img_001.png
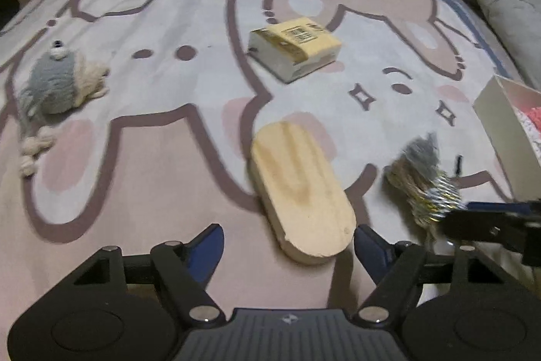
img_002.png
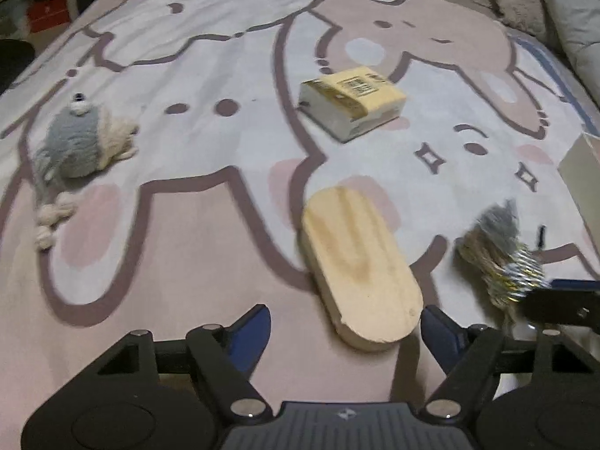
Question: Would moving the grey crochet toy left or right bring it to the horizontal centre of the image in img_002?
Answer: Right

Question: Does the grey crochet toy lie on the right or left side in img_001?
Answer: Left

